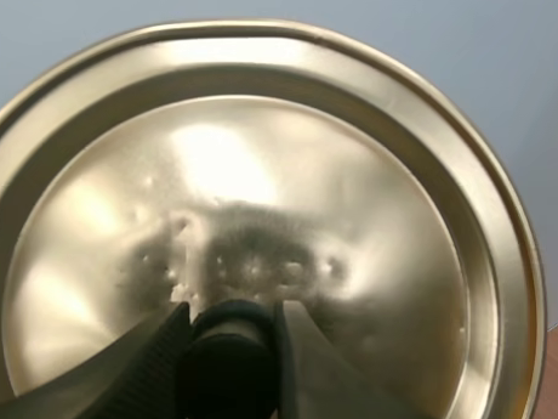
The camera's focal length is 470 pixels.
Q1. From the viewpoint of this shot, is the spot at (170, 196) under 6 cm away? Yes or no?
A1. No

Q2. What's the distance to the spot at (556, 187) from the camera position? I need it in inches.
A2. 18

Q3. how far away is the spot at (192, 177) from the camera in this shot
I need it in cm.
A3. 14

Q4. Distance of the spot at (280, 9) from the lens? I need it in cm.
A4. 28

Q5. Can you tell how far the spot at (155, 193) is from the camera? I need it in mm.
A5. 139

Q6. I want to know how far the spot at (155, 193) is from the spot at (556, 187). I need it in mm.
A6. 429

